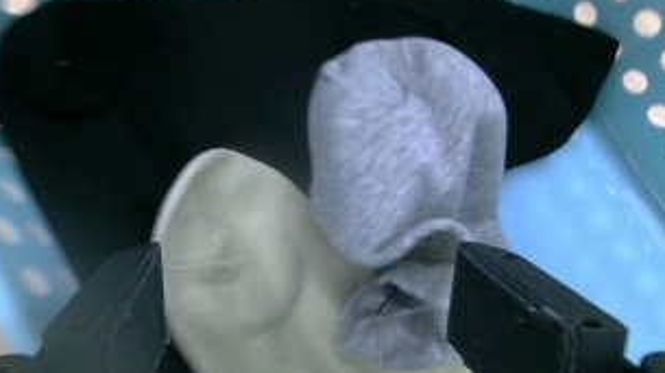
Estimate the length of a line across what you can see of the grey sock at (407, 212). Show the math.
True span ≈ 10.8 cm
Endpoints: (407, 40), (407, 367)
Apparent span = 367 - 40 = 327 px
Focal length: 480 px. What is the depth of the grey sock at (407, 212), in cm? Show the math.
Distance = focal length × true span / apparent span = 480 × 10.8 / 327 = 15.9 cm
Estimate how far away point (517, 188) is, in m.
0.19
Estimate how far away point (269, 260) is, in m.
0.17
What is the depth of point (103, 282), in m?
0.08
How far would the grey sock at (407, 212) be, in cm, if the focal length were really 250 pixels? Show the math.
Distance = focal length × true span / apparent span = 250 × 10.8 / 327 = 8.3 cm
